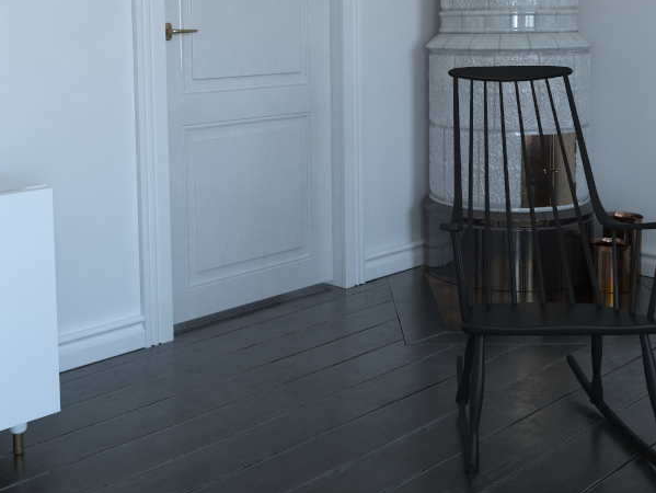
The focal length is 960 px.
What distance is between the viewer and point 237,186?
381cm

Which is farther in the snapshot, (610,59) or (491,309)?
(610,59)

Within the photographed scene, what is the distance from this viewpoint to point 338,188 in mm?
4168

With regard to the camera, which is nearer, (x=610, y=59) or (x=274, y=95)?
(x=274, y=95)

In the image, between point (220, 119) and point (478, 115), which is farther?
point (478, 115)

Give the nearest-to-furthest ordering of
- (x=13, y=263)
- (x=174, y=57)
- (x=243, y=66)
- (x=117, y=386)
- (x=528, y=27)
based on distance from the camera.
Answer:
(x=13, y=263), (x=117, y=386), (x=174, y=57), (x=243, y=66), (x=528, y=27)

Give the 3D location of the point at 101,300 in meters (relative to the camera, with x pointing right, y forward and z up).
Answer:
(-0.79, 3.38, -0.19)

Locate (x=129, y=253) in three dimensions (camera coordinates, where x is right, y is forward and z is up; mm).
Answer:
(-701, 3427, -24)

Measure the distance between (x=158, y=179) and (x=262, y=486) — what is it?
4.26 feet

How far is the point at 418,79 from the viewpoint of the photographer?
443cm

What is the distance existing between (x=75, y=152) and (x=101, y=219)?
259 millimetres

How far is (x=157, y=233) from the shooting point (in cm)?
347

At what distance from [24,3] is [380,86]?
176cm

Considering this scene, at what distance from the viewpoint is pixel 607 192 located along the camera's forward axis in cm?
448

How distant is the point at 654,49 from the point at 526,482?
236cm

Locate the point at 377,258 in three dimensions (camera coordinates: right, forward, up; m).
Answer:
(0.22, 4.38, -0.05)

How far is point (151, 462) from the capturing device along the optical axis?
8.70 feet

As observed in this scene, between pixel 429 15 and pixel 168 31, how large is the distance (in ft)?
4.86

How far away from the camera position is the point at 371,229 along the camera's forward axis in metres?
4.35

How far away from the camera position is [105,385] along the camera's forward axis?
318cm

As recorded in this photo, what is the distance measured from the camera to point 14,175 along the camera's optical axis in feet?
10.0

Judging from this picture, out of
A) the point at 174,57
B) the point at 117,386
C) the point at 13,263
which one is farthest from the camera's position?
the point at 174,57

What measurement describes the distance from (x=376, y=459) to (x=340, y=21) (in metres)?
1.99
